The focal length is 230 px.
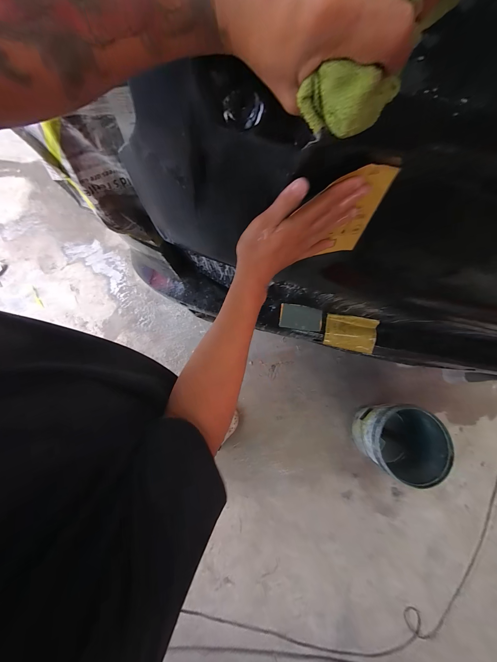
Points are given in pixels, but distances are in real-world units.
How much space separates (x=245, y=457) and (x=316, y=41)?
1.336 m

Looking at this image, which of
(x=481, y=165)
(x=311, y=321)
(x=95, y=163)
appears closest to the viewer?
(x=481, y=165)

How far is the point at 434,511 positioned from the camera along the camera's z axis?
108.8 centimetres

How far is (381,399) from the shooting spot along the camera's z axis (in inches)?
48.32

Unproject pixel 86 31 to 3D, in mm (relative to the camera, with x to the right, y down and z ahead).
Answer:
(-98, -181, 142)

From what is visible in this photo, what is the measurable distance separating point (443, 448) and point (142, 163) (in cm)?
131.6

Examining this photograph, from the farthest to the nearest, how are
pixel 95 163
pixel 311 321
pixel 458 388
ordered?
pixel 458 388, pixel 311 321, pixel 95 163

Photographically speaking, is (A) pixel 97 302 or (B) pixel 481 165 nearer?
(B) pixel 481 165

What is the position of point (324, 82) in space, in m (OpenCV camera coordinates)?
(0.049, -0.161, 0.152)

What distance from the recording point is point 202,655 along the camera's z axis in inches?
39.89

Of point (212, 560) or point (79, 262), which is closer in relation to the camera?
point (212, 560)

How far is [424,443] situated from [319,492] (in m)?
0.534

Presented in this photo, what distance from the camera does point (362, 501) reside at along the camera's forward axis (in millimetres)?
1147

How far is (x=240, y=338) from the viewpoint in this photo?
29.6cm

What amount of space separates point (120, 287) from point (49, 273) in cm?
39.8

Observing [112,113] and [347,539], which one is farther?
[347,539]

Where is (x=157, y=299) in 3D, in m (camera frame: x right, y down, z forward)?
(-0.533, -0.185, 1.375)

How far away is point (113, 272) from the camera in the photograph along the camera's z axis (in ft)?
4.554

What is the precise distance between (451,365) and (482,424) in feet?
3.013

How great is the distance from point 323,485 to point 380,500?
0.911ft

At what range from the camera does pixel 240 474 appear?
1156 mm

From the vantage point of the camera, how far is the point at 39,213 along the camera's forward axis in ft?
4.659

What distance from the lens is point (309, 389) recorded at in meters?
1.278
